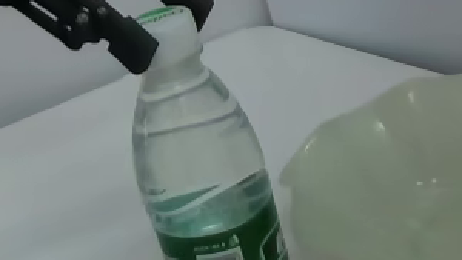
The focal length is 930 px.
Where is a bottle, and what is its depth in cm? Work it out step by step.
Location: (204, 183)
Opposite edges: (145, 204), (266, 172)
Size in pixels = √((266 - 145)² + (204 - 172)²) = 125 px
Real size ≈ 6.1 cm
Depth = focal length × real size / size in pixels = 930 × 6.1 / 125 = 45.4 cm
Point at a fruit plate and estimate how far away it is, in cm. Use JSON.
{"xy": [399, 183], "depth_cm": 55.0}
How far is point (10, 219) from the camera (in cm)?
69.8
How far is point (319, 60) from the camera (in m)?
0.82
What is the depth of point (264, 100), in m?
0.77
